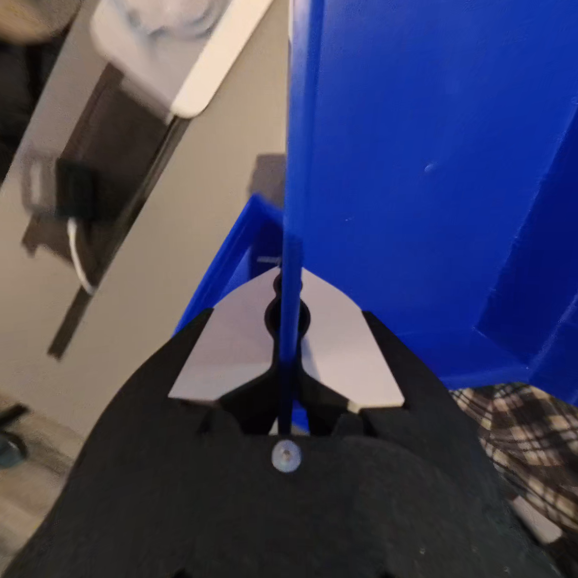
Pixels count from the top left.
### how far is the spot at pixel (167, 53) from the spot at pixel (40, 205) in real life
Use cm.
25.1 cm

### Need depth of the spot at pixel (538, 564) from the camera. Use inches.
1.6 in

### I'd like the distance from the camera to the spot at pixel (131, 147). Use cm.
33.9 cm

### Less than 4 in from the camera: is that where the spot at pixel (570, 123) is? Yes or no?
no

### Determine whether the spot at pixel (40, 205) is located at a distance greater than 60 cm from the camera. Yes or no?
no

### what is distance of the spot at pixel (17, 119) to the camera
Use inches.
38.9 in

